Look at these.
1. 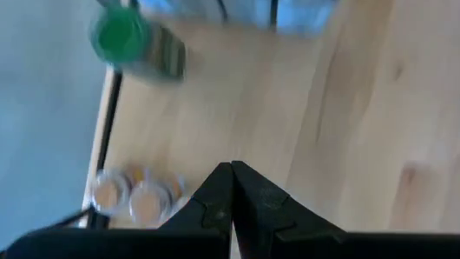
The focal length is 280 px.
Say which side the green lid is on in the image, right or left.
left
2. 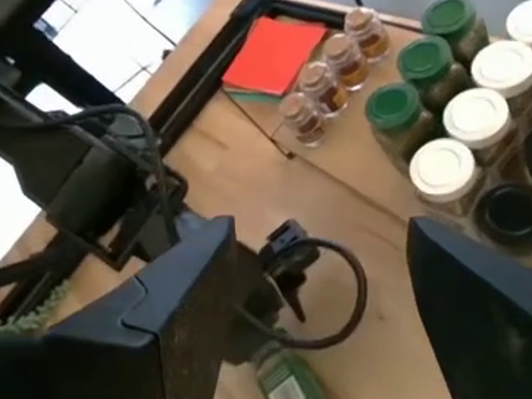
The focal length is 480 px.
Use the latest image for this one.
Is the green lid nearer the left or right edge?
right
